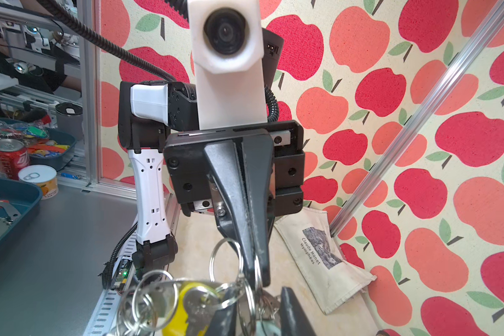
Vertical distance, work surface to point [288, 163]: 52 cm
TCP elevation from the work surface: 49 cm
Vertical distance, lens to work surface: 58 cm
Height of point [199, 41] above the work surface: 57 cm
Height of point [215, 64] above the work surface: 56 cm
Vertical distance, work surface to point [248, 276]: 50 cm
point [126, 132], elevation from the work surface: 34 cm
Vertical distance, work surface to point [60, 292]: 0 cm
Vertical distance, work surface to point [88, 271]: 0 cm
